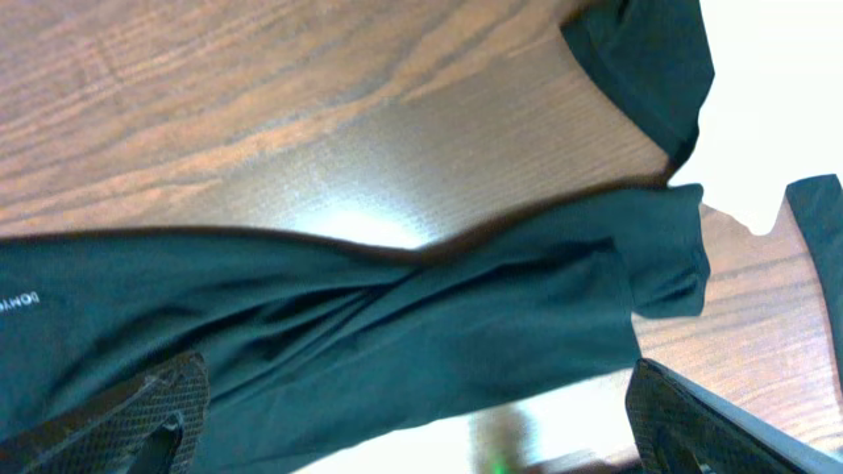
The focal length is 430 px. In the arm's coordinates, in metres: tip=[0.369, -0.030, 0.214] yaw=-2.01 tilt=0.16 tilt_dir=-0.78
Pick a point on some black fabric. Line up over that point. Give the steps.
Black fabric: pixel (358, 344)
Spot straight below the gripper: (402, 198)
Offset right in the picture: about -0.034 m
Offset up in the picture: about -0.112 m
Picture right, in the arm's axes = (cos(yaw), sin(yaw)) = (cos(-2.01), sin(-2.01)) = (-0.425, -0.905)
Picture up, in the arm's axes = (-sin(yaw), cos(yaw)) = (0.905, -0.425)
Move = offset right * picture right + offset up * picture up = -0.034 * (-0.425, -0.905) + (-0.112) * (0.905, -0.425) = (-0.087, 0.078) m
Target = tip + move = (0.369, -0.030) + (-0.087, 0.078) = (0.282, 0.048) m
Distance to move = sqrt((-0.087)^2 + 0.078^2) = 0.117 m
Lined up before the move (within 0.02 m)? 0.117 >= 0.02, so no
